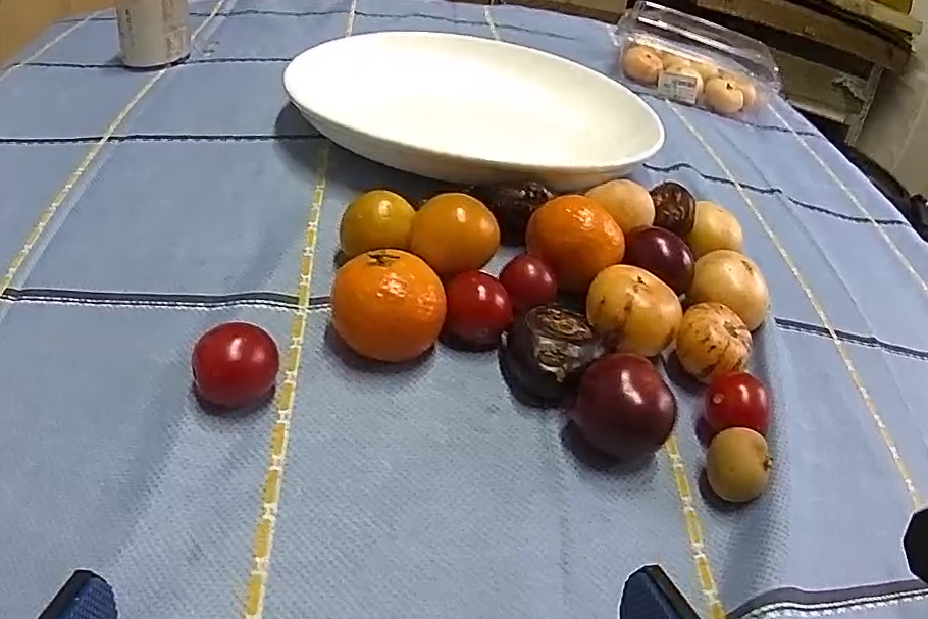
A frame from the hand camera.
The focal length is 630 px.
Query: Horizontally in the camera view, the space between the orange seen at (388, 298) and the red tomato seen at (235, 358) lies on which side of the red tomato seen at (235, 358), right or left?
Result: right
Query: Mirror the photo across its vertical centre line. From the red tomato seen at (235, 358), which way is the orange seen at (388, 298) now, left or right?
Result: left
